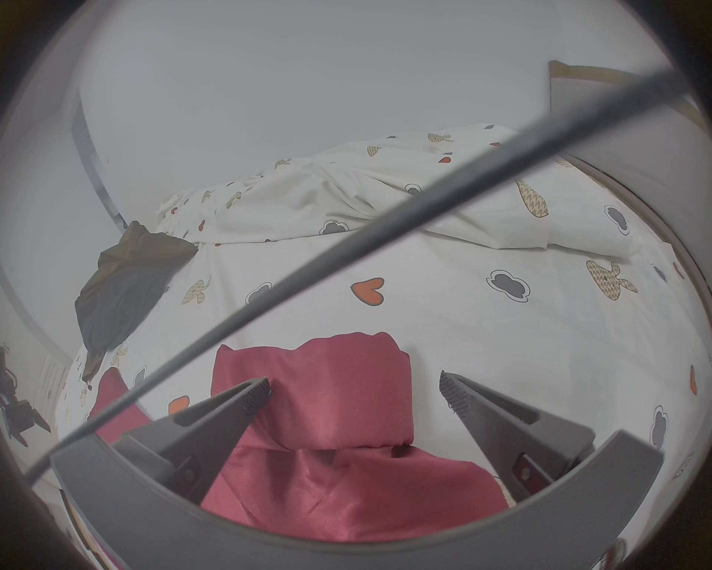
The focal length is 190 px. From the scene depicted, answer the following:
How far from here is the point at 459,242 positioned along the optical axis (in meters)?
0.210

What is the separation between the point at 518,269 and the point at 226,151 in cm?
111.9

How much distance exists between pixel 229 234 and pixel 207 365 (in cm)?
34.9

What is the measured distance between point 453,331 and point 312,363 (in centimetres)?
11.2

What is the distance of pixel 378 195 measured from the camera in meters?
0.242

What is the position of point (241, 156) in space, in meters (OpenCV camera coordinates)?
(-0.522, -0.589, 0.704)

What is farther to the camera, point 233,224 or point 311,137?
point 311,137

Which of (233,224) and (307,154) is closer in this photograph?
(233,224)

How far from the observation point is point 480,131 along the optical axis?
0.424 metres

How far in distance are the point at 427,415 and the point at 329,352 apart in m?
0.080

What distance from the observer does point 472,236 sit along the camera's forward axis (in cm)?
19.8

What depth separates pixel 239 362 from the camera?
0.316 feet

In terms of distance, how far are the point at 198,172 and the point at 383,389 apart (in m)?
1.279

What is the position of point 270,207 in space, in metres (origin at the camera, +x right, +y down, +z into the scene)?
(-0.163, -0.149, 0.339)

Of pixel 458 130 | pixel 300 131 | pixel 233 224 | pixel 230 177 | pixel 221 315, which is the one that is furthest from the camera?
pixel 230 177

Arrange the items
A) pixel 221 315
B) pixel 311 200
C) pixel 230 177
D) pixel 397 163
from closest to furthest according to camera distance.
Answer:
pixel 221 315, pixel 397 163, pixel 311 200, pixel 230 177

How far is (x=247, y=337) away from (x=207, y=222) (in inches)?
23.32

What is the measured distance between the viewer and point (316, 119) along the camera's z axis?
574 millimetres

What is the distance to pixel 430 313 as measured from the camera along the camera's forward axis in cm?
15.8

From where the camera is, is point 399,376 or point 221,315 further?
point 221,315

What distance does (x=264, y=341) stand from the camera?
0.178m

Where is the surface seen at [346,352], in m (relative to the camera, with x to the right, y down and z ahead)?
(-0.005, 0.034, 0.093)

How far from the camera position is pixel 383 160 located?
373 mm
